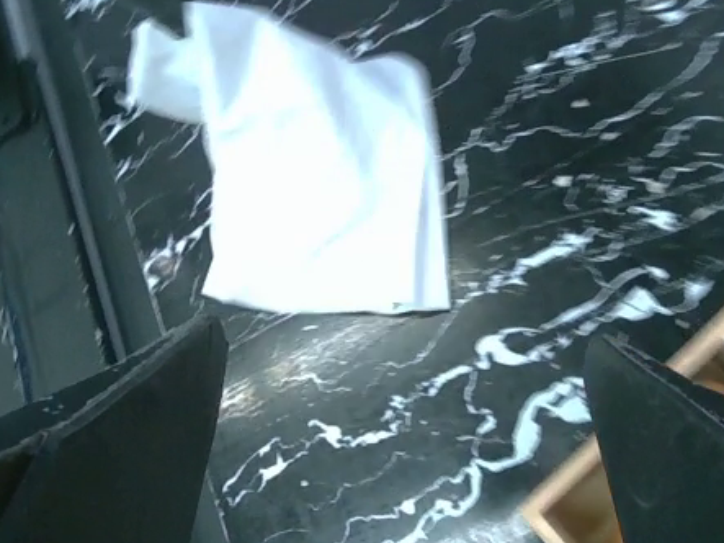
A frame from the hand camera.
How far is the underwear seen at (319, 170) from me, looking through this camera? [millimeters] 405
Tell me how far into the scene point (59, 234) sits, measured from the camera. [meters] 0.461
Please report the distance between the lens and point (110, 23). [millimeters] 514
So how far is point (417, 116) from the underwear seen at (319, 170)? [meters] 0.070
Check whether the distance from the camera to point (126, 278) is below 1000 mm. yes
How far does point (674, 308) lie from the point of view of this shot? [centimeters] 31.0
